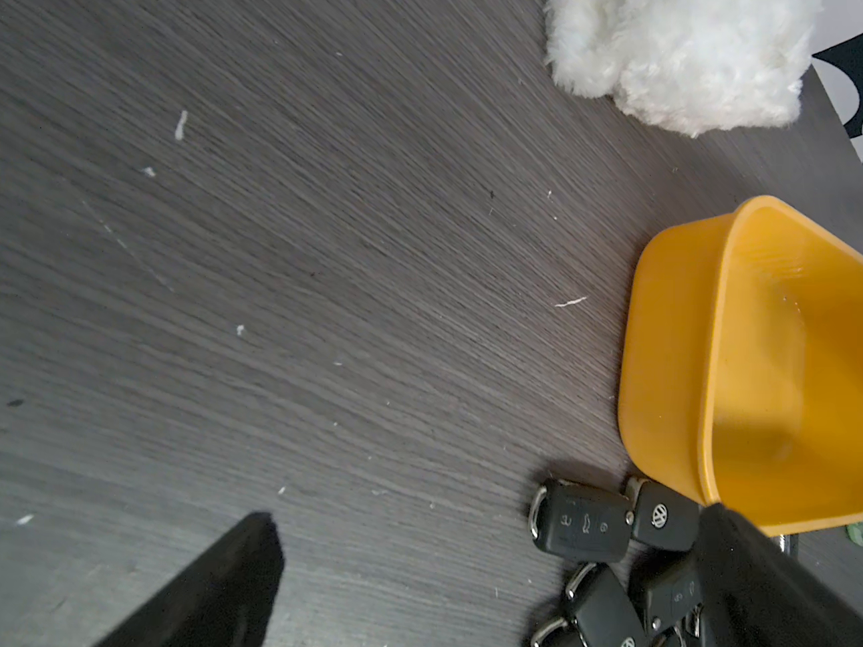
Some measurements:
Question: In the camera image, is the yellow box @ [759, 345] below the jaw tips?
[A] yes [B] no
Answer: [B]

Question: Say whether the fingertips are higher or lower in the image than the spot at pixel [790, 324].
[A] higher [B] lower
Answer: [B]

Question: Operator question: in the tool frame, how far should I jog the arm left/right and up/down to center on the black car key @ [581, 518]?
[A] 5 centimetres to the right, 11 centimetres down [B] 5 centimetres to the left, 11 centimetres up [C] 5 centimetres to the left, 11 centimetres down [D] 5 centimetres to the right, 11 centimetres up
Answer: [A]

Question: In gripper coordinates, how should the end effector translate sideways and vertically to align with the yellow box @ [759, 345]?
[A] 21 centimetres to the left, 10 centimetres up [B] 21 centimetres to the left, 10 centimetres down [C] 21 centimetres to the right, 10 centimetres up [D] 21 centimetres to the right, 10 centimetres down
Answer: [D]

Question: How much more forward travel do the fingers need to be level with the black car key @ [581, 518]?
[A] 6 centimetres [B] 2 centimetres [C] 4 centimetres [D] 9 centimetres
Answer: [D]

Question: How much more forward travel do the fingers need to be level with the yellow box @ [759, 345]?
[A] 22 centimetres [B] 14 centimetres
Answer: [A]

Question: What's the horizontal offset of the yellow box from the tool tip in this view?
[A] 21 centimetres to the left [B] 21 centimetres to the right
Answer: [B]

